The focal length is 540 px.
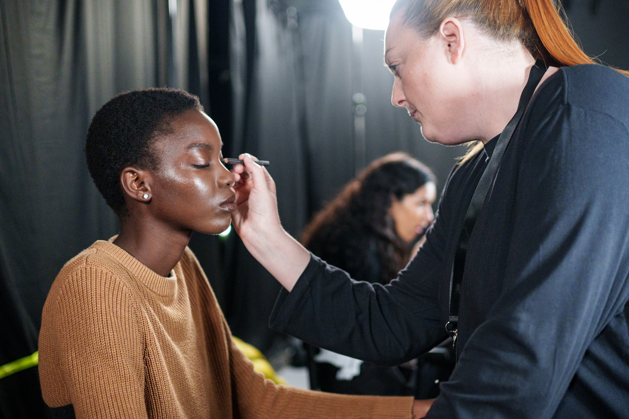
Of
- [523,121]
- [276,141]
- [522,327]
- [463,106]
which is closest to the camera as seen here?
[522,327]

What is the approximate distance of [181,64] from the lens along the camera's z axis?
2556 millimetres

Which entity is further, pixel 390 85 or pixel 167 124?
pixel 390 85

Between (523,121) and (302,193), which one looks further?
(302,193)

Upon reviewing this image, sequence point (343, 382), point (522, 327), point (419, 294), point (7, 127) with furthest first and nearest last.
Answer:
point (343, 382), point (7, 127), point (419, 294), point (522, 327)

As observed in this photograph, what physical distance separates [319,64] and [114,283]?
14.4 ft

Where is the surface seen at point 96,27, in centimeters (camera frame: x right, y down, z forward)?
(-76, -64, 192)

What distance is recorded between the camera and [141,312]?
998 mm

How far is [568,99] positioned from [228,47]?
3216 mm

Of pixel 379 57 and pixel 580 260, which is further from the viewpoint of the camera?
pixel 379 57

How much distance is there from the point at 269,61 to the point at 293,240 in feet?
10.4

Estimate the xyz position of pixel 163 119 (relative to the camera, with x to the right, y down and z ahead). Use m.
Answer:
(-0.31, -0.19, 1.12)

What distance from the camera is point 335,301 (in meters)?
1.19

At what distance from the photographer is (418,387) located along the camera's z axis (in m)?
2.24

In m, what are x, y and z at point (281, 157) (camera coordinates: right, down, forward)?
(-0.26, -0.41, 4.32)

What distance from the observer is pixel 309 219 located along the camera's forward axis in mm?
5094

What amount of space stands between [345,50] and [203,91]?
2.63 metres

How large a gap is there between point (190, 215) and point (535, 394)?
77cm

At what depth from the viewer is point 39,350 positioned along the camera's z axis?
97cm

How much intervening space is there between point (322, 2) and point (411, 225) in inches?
114

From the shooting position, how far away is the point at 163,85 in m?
2.32

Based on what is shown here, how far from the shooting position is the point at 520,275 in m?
0.65

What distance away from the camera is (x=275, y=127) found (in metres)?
4.25
